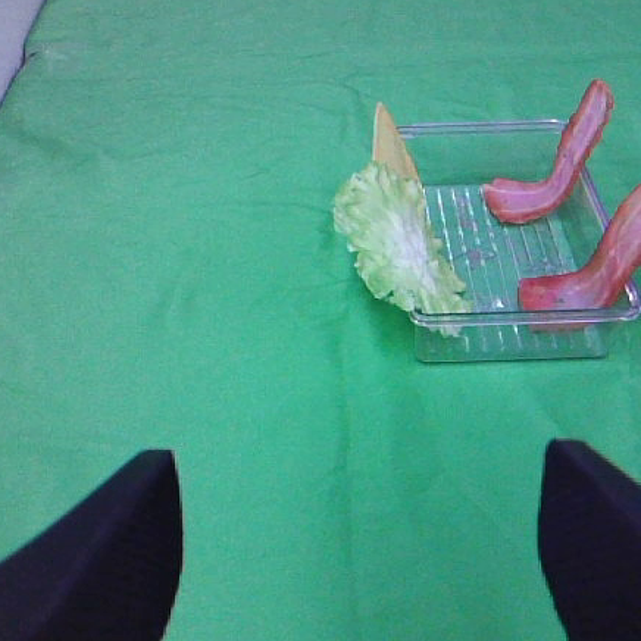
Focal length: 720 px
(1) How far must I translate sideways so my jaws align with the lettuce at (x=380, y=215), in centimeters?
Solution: Close to 2.0 centimeters to the right.
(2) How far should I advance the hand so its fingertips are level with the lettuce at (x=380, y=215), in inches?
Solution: 13.0 inches forward.
